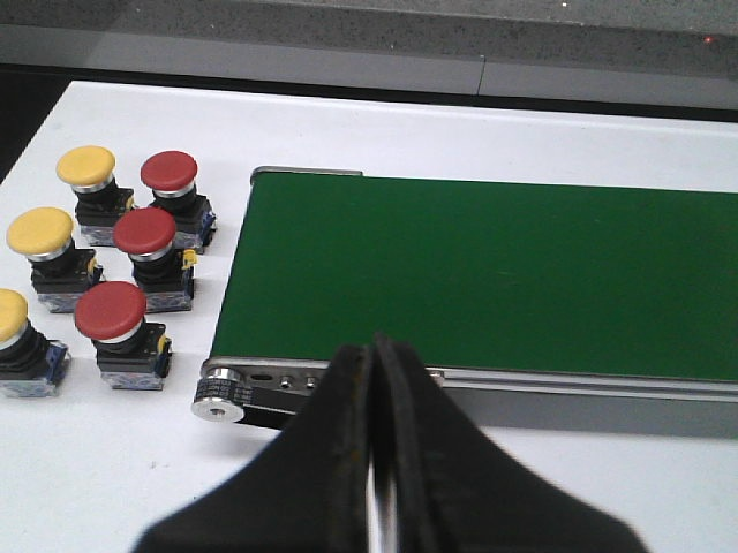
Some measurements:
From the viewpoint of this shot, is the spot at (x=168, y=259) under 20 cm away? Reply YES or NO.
NO
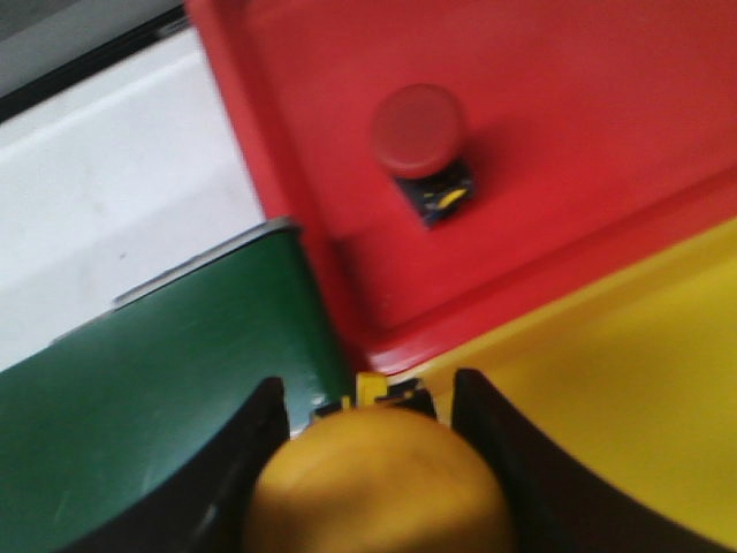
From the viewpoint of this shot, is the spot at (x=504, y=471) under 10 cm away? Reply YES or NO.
YES
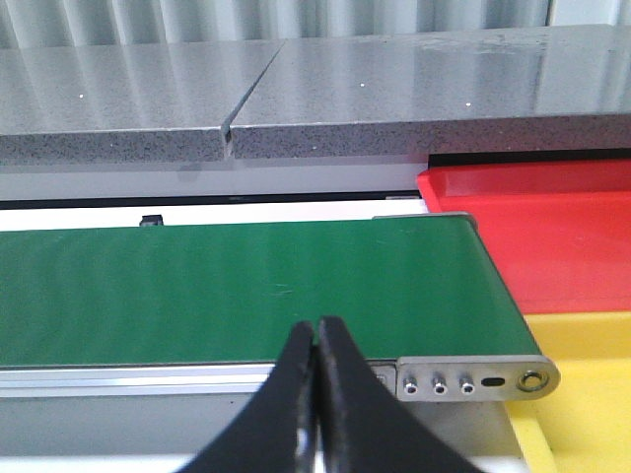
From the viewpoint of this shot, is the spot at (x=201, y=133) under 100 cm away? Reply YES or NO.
YES
